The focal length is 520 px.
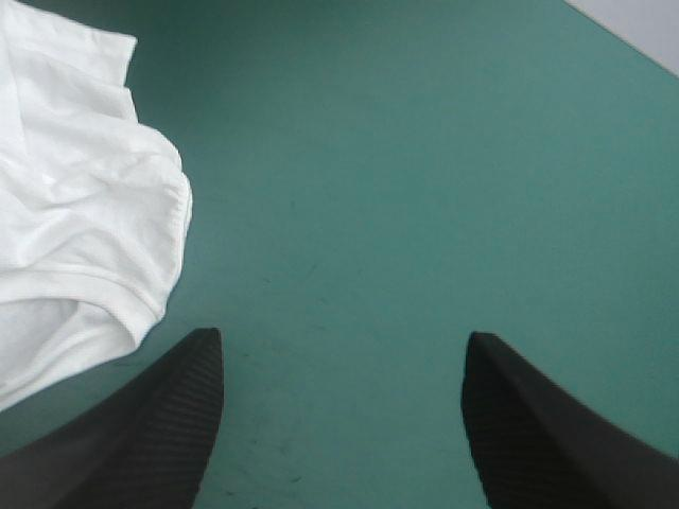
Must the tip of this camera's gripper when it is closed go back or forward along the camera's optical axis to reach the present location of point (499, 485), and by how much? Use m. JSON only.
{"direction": "back", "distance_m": 0.022}

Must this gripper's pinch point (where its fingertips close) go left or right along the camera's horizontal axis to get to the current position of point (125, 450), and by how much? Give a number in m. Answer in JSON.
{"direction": "left", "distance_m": 0.030}

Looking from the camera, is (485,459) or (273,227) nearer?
(485,459)

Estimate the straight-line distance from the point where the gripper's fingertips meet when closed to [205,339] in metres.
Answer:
0.03

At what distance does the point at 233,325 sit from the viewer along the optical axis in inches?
14.75

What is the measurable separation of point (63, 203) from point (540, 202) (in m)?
0.39

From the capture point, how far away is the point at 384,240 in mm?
428

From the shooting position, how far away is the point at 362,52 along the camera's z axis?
470 millimetres

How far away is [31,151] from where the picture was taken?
1.142 ft

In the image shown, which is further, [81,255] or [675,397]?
[675,397]

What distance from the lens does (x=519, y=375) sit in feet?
0.32

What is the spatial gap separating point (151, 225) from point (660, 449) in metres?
0.46

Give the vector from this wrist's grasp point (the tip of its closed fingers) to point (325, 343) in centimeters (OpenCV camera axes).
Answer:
(-1.1, 5.2, 26.8)

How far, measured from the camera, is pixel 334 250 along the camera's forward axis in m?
0.41

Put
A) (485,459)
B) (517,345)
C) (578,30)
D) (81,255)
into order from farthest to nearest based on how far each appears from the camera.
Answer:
(578,30)
(517,345)
(81,255)
(485,459)

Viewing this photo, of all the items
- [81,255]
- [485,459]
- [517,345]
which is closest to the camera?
[485,459]

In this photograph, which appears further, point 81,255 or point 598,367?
point 598,367

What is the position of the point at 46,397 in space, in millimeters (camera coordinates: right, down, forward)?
(-182, 104, 330)

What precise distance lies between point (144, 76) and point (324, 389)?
0.27 metres

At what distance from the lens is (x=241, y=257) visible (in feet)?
1.28

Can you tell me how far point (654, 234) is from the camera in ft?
1.69

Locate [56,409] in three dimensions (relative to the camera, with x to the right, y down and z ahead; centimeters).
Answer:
(-17.6, 11.2, 33.0)

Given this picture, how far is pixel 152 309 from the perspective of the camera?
0.35 meters

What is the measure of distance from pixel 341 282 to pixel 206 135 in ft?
0.51

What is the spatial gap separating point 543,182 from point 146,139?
0.35 metres

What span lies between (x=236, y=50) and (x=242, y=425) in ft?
0.95

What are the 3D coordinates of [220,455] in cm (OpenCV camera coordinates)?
(-7.9, 15.0, 35.1)
